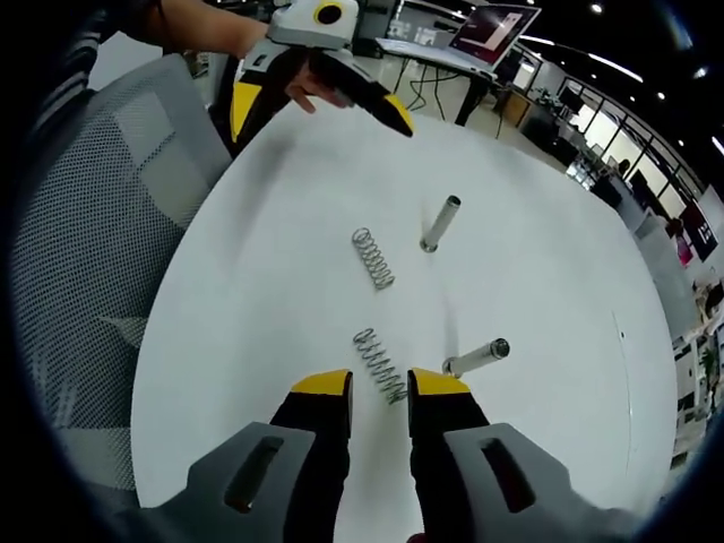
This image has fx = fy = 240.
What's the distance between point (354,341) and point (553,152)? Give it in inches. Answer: Approximately 208.5 in.
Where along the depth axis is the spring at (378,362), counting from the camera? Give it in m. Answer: Looks like 0.147 m.
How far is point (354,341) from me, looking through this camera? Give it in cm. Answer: 15.2 cm from the camera.
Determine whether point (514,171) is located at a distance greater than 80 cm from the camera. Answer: No
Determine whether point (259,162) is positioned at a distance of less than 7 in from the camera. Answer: No
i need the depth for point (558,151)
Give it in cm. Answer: Roughly 320.6 cm.
